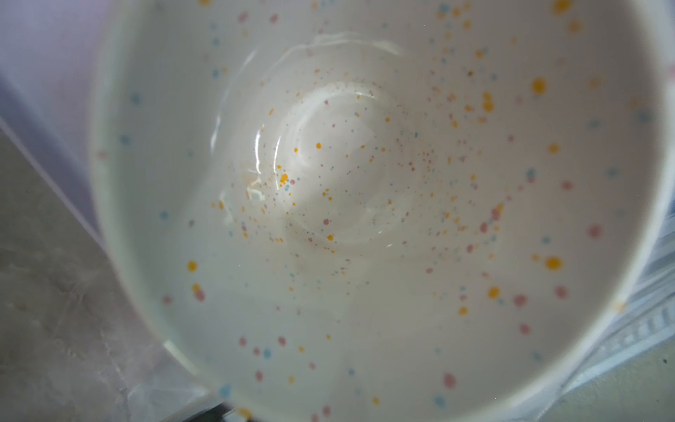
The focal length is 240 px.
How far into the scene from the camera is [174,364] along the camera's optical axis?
0.152 m

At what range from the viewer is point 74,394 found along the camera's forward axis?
15.2 centimetres

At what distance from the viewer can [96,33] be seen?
0.112 meters

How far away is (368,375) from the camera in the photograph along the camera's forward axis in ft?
0.200

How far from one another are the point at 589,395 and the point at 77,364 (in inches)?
13.81

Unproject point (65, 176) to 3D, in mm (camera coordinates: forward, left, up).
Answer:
(118, 133, 15)

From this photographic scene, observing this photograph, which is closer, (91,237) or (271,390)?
(271,390)

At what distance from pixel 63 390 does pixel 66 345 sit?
0.106ft

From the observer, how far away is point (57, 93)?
11.5 centimetres

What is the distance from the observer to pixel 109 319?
143mm

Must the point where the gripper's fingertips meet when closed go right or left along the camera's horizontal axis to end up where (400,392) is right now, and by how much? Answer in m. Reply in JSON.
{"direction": "right", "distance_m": 0.017}

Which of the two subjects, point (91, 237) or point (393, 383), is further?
point (91, 237)

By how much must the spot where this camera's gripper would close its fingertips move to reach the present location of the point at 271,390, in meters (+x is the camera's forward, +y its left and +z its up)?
(-0.044, 0.013, 0.013)

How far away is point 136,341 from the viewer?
0.147 m

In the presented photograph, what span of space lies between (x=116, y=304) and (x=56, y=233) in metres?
0.049

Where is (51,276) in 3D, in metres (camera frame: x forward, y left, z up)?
(0.136, 0.161, -0.037)

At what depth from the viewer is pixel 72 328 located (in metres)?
0.143

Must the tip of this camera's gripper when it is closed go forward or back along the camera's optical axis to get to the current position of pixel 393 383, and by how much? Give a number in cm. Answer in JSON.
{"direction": "back", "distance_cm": 3.7}

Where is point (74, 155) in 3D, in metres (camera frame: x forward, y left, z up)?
(0.121, 0.131, 0.025)

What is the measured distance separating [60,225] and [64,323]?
5.9 cm

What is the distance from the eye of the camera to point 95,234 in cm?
13.1

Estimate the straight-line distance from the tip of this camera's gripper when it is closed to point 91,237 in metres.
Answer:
0.144

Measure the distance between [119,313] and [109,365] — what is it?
0.120ft
